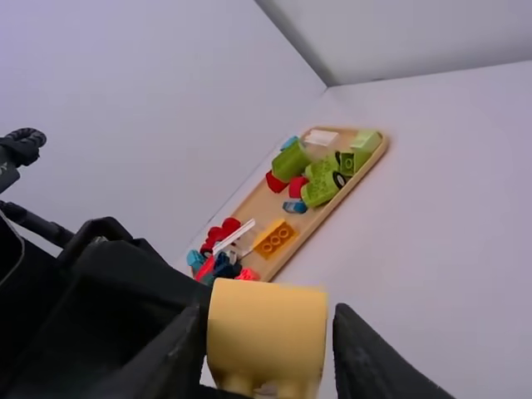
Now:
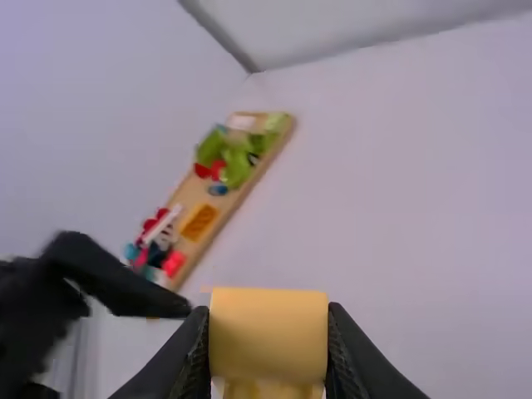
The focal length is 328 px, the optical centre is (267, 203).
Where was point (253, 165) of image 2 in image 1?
[339, 184]
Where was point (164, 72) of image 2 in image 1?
[242, 82]
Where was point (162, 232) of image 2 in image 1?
[231, 244]
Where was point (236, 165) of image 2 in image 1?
[318, 183]
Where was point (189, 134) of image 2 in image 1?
[260, 145]
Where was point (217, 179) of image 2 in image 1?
[295, 196]
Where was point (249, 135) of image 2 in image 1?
[334, 152]
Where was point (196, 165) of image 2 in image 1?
[270, 178]
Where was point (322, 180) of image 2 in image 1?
[429, 211]
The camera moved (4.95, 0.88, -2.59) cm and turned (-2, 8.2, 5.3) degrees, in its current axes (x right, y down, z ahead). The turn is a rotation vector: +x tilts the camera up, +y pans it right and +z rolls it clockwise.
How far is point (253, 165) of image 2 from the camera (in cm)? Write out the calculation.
Same point in image 1: (339, 184)
Lens distortion: small
With the camera's turn undone = (339, 184) rotated by (2, -8.2, -5.3) degrees = (289, 169)
Parallax in x = 289 - 253 = 36 px
Pixels from centre = 289 - 267 = 22 px
Depth = (focal length × move right - pixels from centre × move ahead) / parallax = (328 × 4.95 - 22 × (-2.59)) / 36 = (1623.6 - (-56.98)) / 36 = 1680.58 / 36 = 46.7 cm
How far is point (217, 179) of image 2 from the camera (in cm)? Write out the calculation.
Same point in image 1: (295, 196)
Lens distortion: small
With the camera's turn undone = (295, 196) rotated by (2, -8.2, -5.3) degrees = (247, 184)
Parallax in x = 247 - 217 = 30 px
Pixels from centre = 247 - 267 = -20 px
Depth = (focal length × move right - pixels from centre × move ahead) / parallax = (328 × 4.95 - (-20) × (-2.59)) / 30 = (1623.6 - 51.8) / 30 = 1571.8 / 30 = 52.4 cm
